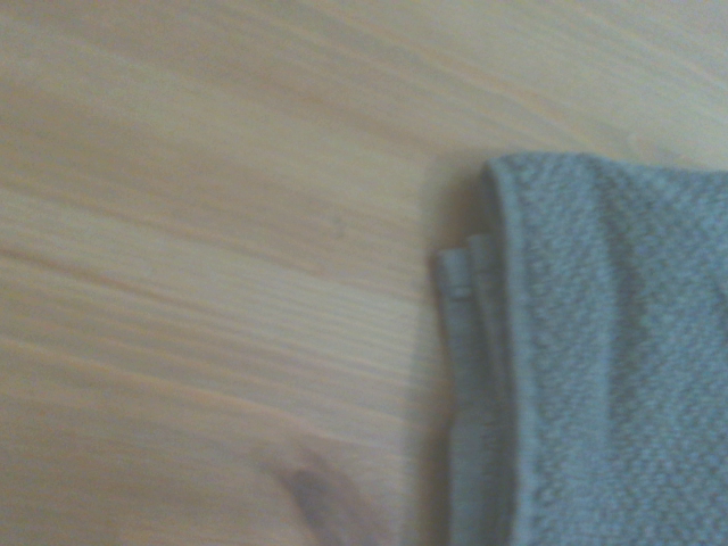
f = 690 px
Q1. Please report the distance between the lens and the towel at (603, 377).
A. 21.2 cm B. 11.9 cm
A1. A

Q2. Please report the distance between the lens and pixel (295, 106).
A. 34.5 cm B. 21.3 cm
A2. B

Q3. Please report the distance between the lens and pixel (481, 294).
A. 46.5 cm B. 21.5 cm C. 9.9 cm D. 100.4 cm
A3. B

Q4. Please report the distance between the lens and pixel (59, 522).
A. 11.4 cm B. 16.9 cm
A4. B

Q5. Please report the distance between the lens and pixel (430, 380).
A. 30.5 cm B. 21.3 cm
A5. B

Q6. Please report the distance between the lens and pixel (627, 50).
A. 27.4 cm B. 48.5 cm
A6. A

